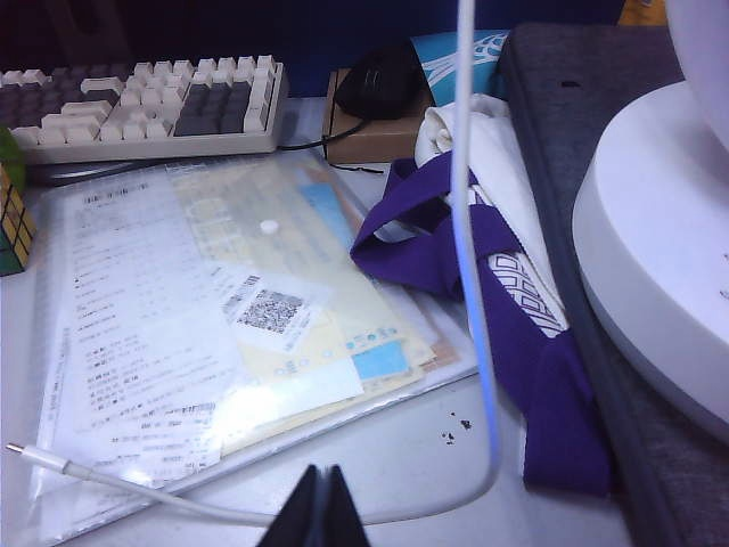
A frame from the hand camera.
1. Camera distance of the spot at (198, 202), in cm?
around 38.7 cm
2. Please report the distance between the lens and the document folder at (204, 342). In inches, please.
around 10.7 in
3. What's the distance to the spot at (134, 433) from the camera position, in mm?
around 234 mm
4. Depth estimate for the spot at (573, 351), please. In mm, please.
around 226 mm
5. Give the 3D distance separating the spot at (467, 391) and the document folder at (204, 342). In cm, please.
around 13.8 cm
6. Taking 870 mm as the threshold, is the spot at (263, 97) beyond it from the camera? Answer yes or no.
no
